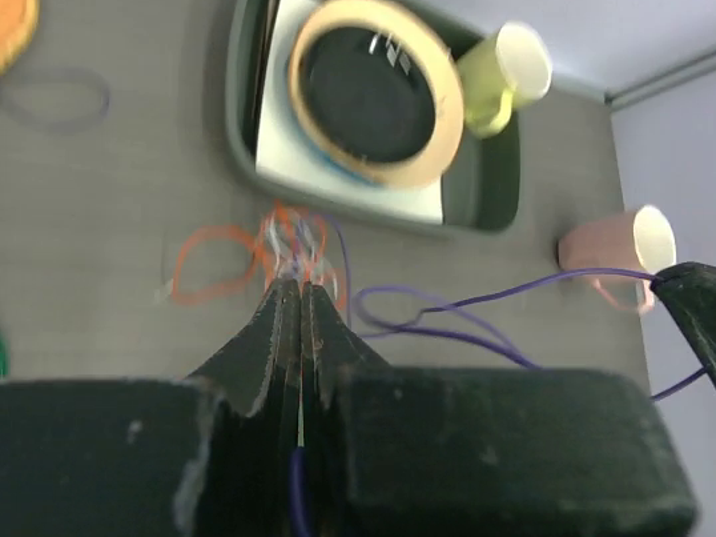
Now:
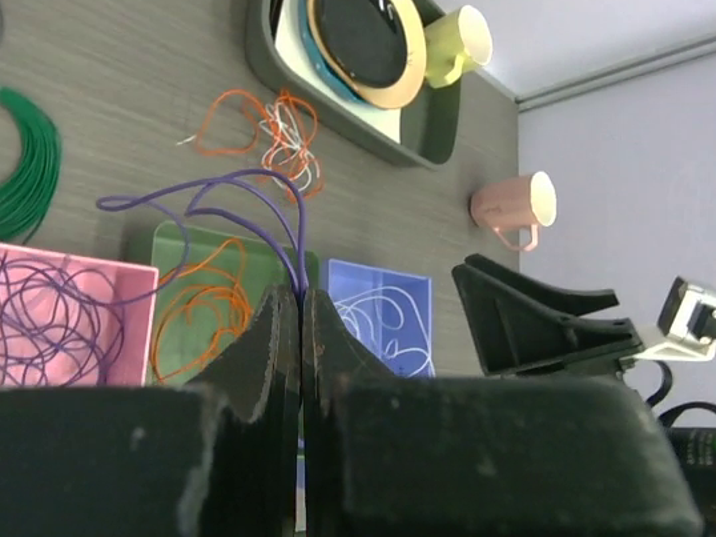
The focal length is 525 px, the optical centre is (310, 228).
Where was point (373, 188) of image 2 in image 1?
[420, 273]
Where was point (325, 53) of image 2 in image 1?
[323, 142]
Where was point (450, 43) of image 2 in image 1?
[492, 79]
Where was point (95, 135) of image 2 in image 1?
[48, 318]
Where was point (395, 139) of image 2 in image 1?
[437, 218]
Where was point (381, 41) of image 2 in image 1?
[397, 101]
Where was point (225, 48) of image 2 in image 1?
[202, 161]
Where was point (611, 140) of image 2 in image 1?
out of view
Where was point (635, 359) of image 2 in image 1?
out of view
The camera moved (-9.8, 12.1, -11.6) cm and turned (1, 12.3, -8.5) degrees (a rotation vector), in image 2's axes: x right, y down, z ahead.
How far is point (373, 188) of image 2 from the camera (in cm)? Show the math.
Match in image 1: (420, 273)
Lens distortion: small
Without the rotation = (420, 273) rotated by (-1, -12.3, 8.5) degrees = (298, 288)
Disparity in y = 288 − 188 = 100 px
Pixels from centre = 288 − 228 = 60 px
Depth = (focal length × move down − pixels from centre × move ahead) ÷ disparity = (525 × 12.1 − 60 × (-11.6)) ÷ 100 = (6352.5 − (-696)) ÷ 100 = 7048.5 ÷ 100 = 70.5 cm
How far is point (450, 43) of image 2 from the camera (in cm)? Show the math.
Match in image 1: (492, 79)
Lens distortion: small
Without the rotation = (492, 79) rotated by (-1, -12.3, 8.5) degrees = (391, 115)
Disparity in y = 115 − 43 = 72 px
Pixels from centre = 115 − 228 = -113 px
Depth = (focal length × move down − pixels from centre × move ahead) ÷ disparity = (525 × 12.1 − (-113) × (-11.6)) ÷ 72 = (6352.5 − 1310.8) ÷ 72 = 5041.7 ÷ 72 = 70.0 cm
